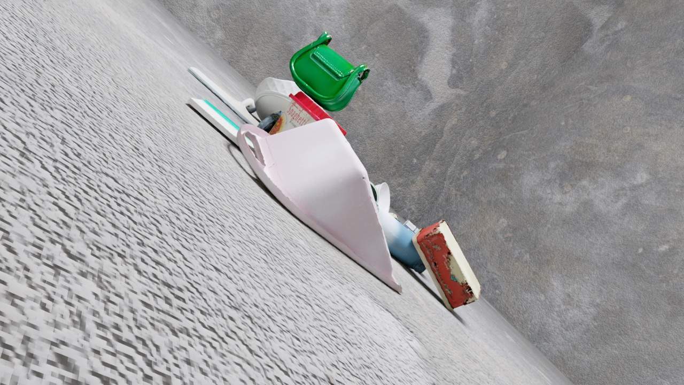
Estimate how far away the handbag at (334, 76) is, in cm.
94.3
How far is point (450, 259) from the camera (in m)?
0.96
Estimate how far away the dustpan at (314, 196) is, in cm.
70.0
